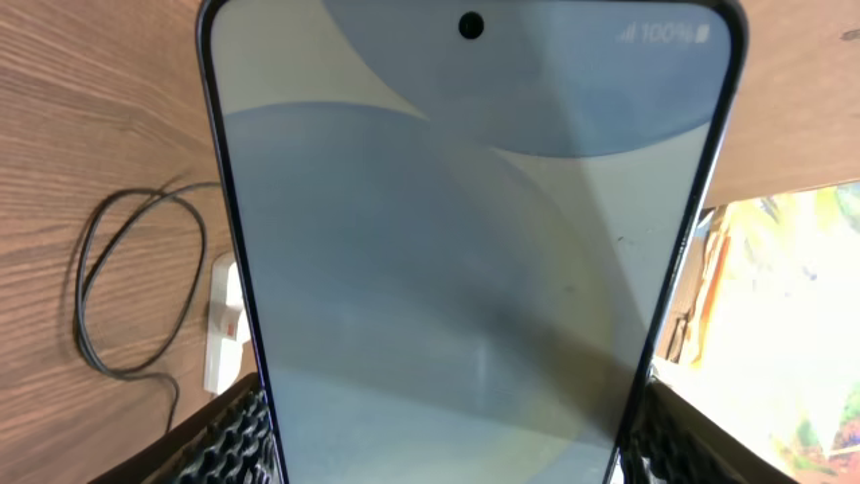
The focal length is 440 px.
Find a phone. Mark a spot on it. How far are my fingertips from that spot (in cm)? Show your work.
Where the fingertips would meet: pixel (427, 397), depth ≈ 9.5 cm
Phone: pixel (466, 141), depth ≈ 6.4 cm
Ahead = object depth − fingertip depth = 6.4 − 9.5 = -3.1 cm
Right of the fingertips ≈ 0.6 cm
Down from the fingertips ≈ -4.9 cm
Straight-line distance = √(ahead² + right² + down²) = √((-3.1)² + 0.6² + (-4.9)²) = 5.8 cm
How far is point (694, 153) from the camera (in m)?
0.063
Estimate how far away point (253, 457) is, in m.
0.084
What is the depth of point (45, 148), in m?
0.290
